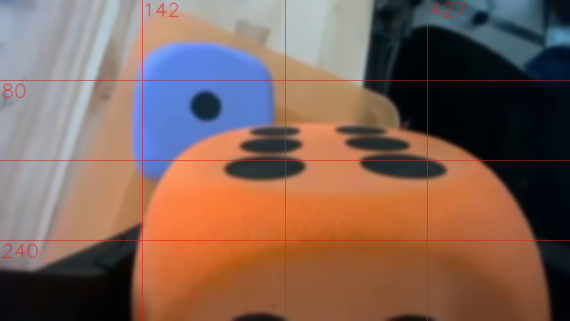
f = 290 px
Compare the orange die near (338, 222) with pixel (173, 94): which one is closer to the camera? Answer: the orange die near (338, 222)
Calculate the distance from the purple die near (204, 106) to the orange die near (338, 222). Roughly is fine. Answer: around 136mm
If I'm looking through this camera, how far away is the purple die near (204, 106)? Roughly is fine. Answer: around 173mm
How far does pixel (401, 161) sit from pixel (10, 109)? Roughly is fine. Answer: around 272mm
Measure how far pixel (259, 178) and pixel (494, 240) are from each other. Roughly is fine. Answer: around 53mm
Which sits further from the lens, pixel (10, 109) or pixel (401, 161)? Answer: pixel (10, 109)
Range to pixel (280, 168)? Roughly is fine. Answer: around 76mm
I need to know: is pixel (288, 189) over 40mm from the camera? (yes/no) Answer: yes
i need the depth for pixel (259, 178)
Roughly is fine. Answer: around 69mm
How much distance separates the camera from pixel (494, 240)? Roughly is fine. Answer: around 61mm
